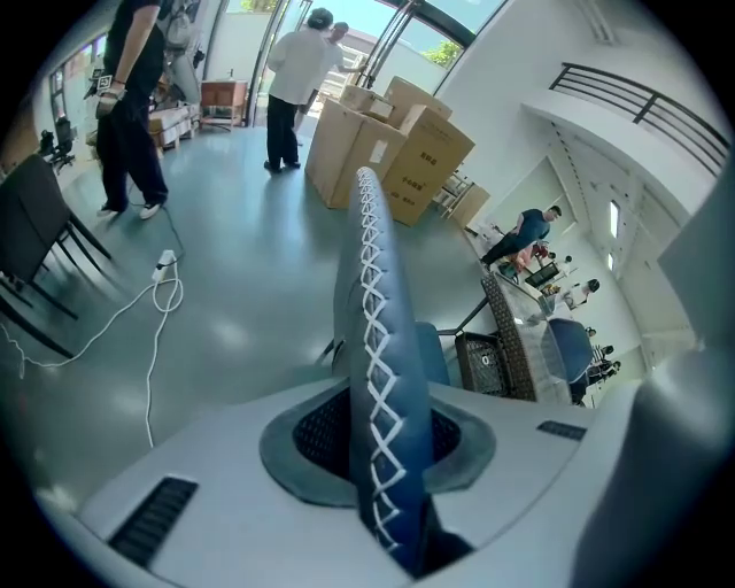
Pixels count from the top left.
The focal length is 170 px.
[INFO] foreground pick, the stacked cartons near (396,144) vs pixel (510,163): stacked cartons near (396,144)
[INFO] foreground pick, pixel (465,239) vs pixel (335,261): pixel (335,261)
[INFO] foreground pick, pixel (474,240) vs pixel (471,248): pixel (471,248)
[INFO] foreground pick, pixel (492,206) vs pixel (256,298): pixel (256,298)
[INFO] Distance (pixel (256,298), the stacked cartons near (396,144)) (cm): 155
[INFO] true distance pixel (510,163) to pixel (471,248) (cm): 202
